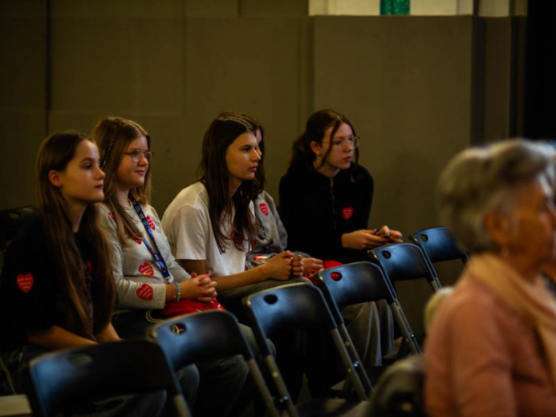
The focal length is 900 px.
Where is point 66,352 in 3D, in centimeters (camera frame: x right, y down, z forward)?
(-56, 38, 237)

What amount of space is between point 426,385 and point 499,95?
403cm

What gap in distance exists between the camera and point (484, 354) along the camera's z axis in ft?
5.81

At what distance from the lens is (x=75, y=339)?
306cm

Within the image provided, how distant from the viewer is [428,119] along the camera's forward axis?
5.52 m

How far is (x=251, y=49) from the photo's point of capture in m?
5.49

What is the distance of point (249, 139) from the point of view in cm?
422

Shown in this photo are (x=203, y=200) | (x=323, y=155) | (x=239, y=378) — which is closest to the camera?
(x=239, y=378)

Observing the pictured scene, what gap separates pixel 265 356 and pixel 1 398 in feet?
2.84

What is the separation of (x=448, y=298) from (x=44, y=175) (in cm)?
179

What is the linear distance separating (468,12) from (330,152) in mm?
1389

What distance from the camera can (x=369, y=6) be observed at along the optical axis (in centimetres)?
556

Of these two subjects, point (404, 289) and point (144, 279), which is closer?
point (144, 279)

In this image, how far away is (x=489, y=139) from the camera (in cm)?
562

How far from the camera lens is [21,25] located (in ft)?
18.0

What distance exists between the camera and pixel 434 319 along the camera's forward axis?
6.21 feet

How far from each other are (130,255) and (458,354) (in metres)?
2.08

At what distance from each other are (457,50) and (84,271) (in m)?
3.13

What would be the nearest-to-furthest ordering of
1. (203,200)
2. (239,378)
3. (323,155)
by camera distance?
(239,378) → (203,200) → (323,155)

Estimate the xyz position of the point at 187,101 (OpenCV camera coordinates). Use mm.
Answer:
(-555, -656, 5496)

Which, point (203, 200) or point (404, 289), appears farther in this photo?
point (404, 289)

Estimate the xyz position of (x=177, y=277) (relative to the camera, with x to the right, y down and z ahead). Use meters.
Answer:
(-0.43, 0.30, 3.86)

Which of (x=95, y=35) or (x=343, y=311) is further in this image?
(x=95, y=35)
